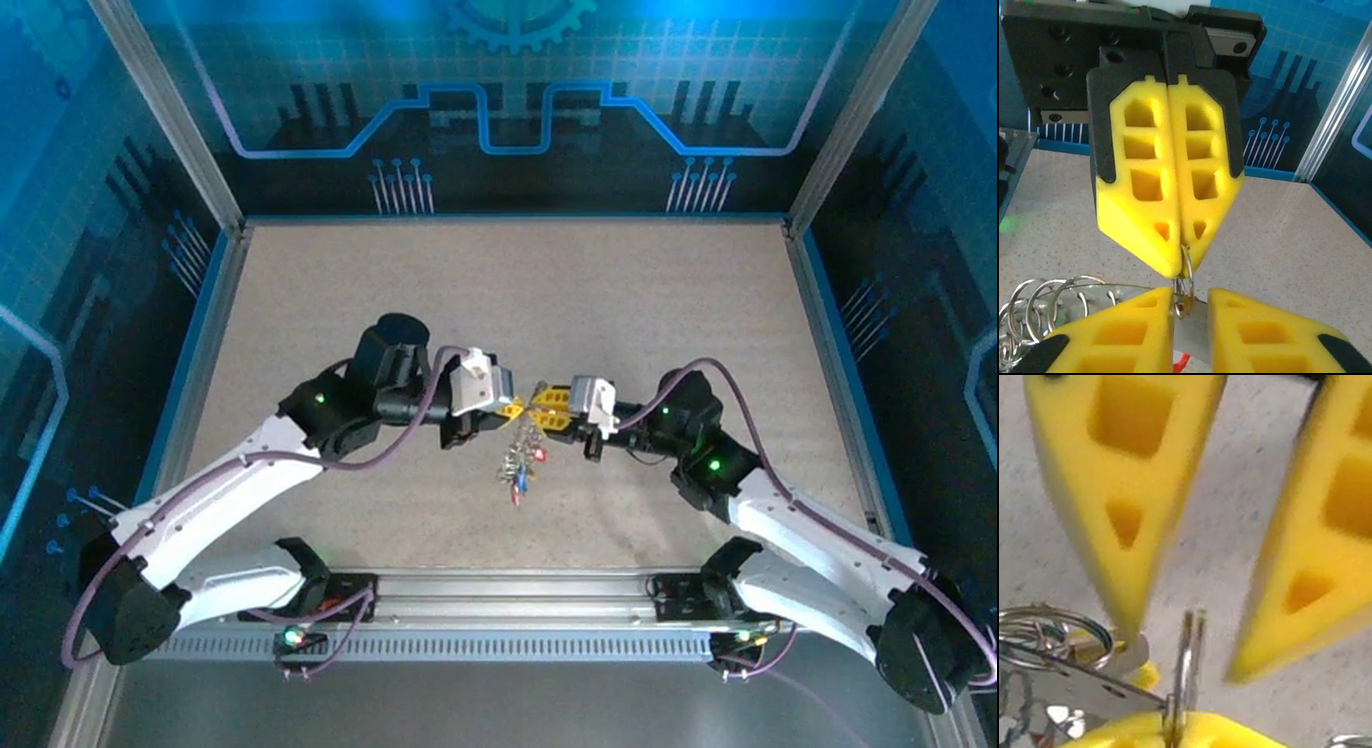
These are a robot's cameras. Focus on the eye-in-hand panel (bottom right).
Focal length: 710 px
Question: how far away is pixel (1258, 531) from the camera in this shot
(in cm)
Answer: 40.9 centimetres.

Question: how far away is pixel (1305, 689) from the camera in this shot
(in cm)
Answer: 36.0 centimetres.

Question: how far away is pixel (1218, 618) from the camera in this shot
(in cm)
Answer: 38.5 centimetres.

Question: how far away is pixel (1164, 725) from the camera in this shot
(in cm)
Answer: 8.7 centimetres.

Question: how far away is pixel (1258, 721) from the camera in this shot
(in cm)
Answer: 35.5 centimetres.

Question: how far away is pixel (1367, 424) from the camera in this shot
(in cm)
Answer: 10.2 centimetres.

